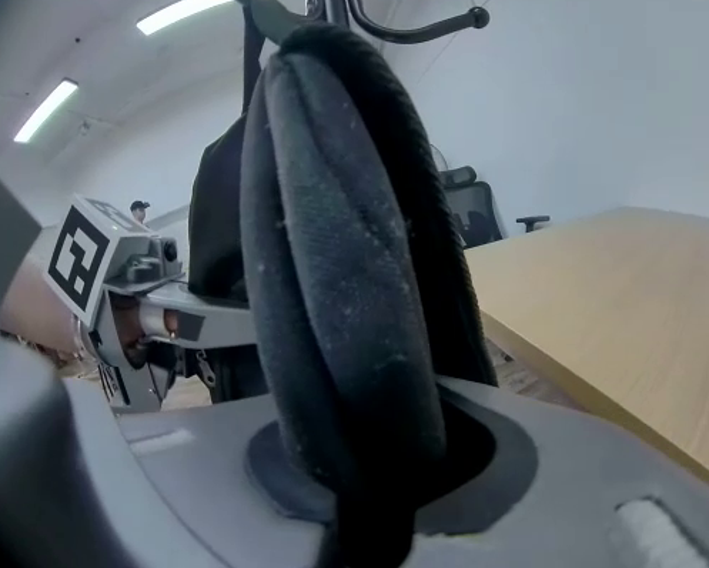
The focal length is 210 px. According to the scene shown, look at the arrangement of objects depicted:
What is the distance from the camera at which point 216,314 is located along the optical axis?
0.142 metres

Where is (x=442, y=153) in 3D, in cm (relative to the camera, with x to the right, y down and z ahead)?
(76.7, -118.7, 163.0)

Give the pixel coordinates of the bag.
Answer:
(338, 283)

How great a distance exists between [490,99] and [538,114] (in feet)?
1.343

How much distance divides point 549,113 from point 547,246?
951 mm

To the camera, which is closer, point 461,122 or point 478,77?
point 478,77

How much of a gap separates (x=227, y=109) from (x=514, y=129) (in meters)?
3.082

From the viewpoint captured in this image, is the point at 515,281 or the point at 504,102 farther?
the point at 504,102

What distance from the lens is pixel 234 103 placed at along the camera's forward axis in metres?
2.052

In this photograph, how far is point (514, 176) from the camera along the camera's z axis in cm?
97.0

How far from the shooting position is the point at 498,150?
1.015m

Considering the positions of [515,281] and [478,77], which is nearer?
[515,281]

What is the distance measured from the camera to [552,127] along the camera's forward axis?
602 millimetres

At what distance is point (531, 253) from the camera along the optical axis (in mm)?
308

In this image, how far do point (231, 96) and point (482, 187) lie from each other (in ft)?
10.067

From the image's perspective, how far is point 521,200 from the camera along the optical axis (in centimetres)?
98.0

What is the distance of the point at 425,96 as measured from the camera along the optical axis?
1548mm

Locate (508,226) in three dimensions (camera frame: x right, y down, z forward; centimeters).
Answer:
(100.1, -37.5, 115.2)
